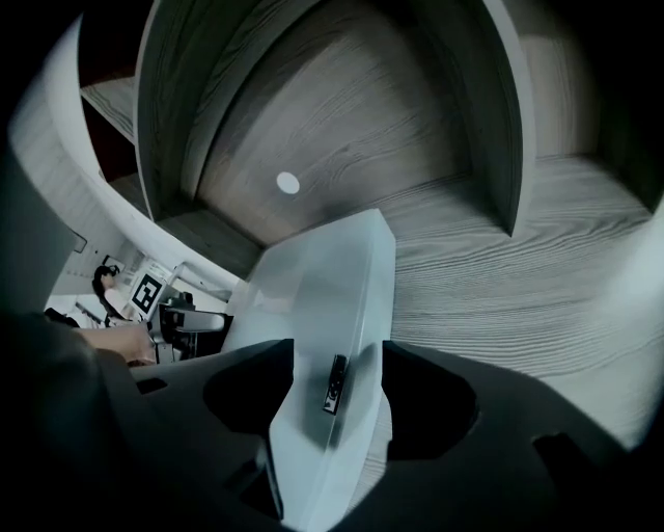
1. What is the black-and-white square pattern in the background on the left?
A printed square marker
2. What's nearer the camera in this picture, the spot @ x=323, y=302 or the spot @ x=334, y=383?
the spot @ x=334, y=383
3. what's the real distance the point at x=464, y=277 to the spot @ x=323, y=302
0.132m
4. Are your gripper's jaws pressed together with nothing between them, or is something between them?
The jaws are apart, with a pale, box-like object between them.
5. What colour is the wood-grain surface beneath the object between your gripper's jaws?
Light grey
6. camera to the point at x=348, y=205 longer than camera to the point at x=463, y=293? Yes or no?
yes
